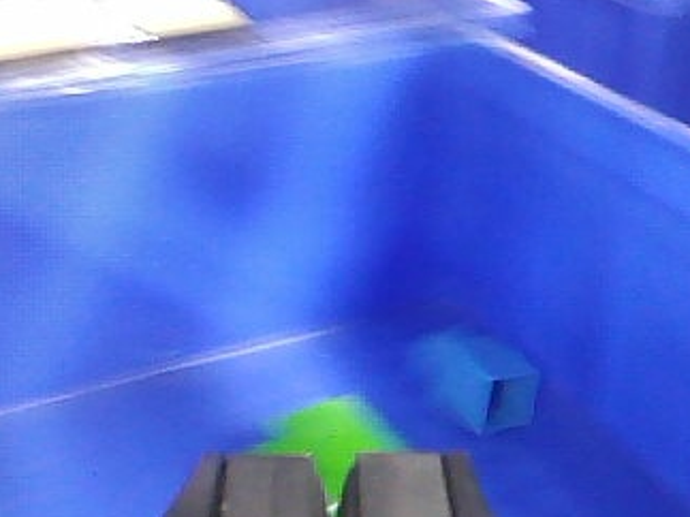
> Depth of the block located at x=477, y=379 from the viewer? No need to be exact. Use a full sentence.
The range from the camera to the block located at x=477, y=379 is 0.51 meters.
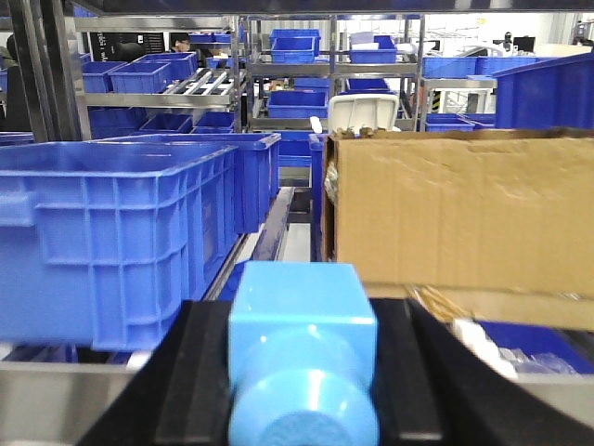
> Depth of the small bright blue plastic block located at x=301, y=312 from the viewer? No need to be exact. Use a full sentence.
The range from the camera to the small bright blue plastic block located at x=301, y=312 is 0.09 meters.
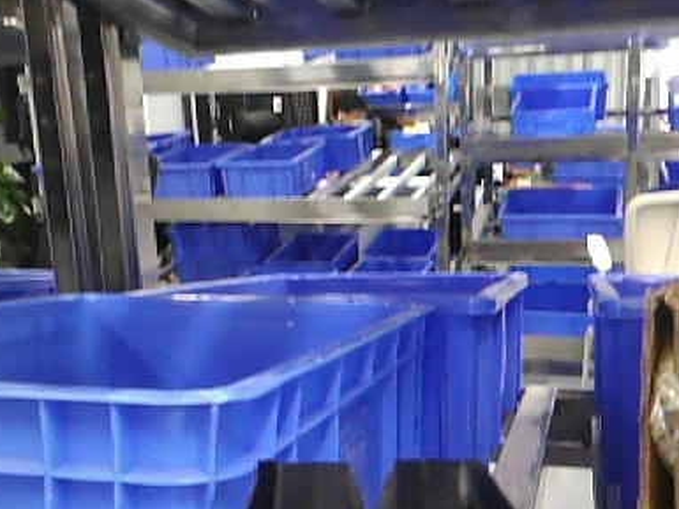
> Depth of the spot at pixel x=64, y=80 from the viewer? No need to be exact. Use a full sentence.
The range from the camera to the spot at pixel x=64, y=80 is 0.92 meters.
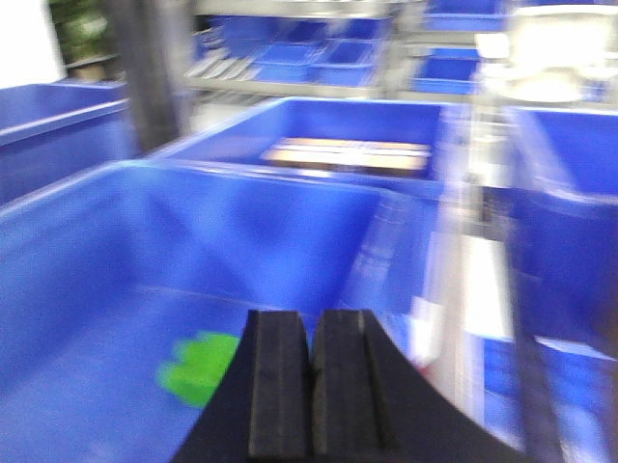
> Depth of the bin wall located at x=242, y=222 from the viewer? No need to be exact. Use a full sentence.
The range from the camera to the bin wall located at x=242, y=222 is 0.52 meters.
